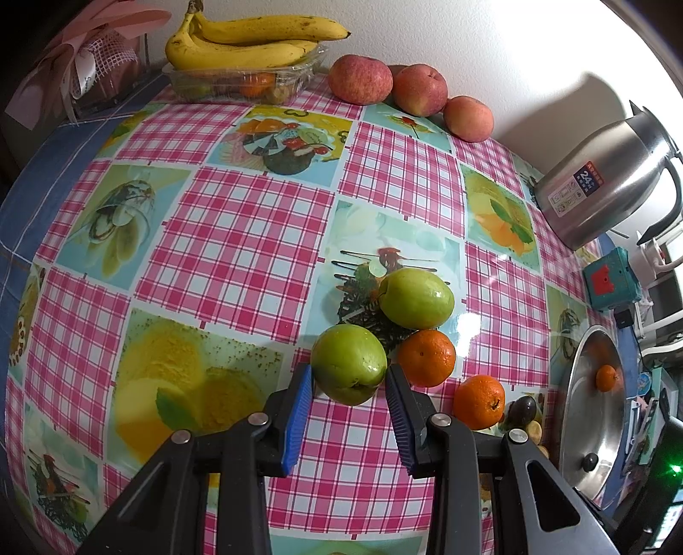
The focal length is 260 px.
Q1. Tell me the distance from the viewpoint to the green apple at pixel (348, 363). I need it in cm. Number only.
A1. 11.5

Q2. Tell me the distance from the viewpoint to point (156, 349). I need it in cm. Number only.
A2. 13.5

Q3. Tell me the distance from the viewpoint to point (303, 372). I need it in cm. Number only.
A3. 11.0

